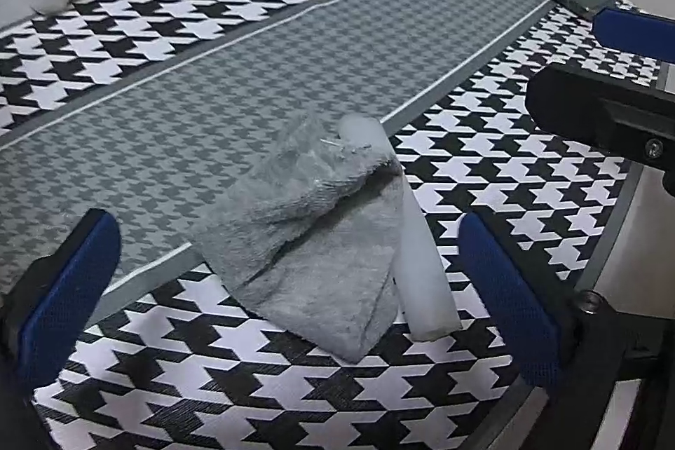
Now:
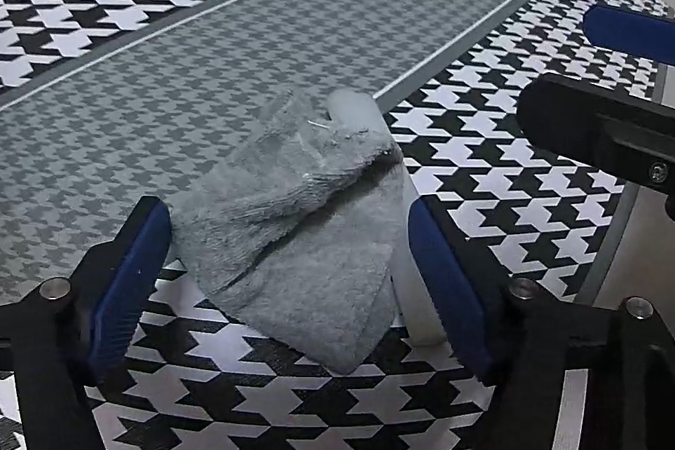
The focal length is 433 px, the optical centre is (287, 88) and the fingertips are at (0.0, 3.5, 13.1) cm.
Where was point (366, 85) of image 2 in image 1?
[374, 111]
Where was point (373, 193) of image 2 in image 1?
[377, 202]
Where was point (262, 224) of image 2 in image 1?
[279, 225]
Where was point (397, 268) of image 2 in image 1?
[399, 269]
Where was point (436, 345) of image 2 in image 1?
[434, 340]
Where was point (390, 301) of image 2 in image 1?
[393, 299]
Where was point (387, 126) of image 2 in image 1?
[392, 146]
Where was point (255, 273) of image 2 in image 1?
[273, 270]
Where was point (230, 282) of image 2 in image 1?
[251, 277]
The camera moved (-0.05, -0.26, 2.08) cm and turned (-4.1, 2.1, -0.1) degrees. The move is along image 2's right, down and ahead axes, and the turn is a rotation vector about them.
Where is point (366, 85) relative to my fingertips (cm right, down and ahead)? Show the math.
In image 1: (374, 111)
Lens distortion: small
Corrected for the turn = (374, 111) rotated by (4.1, -2.1, 0.1) degrees = (357, 80)
Shift in x = 357 - 366 = -9 px, too small to triangulate
Estimated depth ≈ 20.1 cm
Right of the camera = (x - centre x) × depth / focal length = (366 - 287) × 20.1 / 433 = 3.7 cm
Down from the camera = (y - centre y) × depth / focal length = (85 - 88) × 20.1 / 433 = -0.1 cm
From the fingertips = (right, down, depth) - fingertips = (3.7, -0.1, 20.1) - (0.0, 3.5, 13.1) = (3.7, -3.6, 7.0) cm
If I closed now, would that point be between the fingertips? no
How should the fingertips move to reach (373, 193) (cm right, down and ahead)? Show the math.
In image 1: (377, 202)
Lens distortion: small
Corrected for the turn = (377, 202) rotated by (4.1, -2.1, 0.1) degrees = (359, 169)
Shift in y = 169 - 193 = -24 px
Pixels from centre = 169 - 88 = 81 px
Depth = (focal length × move down - pixels from centre × move ahead) / shift = (433 × (-0.26) - 81 × 2.08) / (-24) = (-112.58 - 168.48) / (-24) = -281.06 / (-24) = 11.7 cm
Right of the camera = (x - centre x) × depth / focal length = (373 - 287) × 11.7 / 433 = 2.3 cm
Down from the camera = (y - centre y) × depth / focal length = (193 - 88) × 11.7 / 433 = 2.8 cm
From the fingertips = (right, down, depth) - fingertips = (2.3, 2.8, 11.7) - (0.0, 3.5, 13.1) = (2.3, -0.7, -1.4) cm
If I closed now, would that point be between the fingertips? maybe
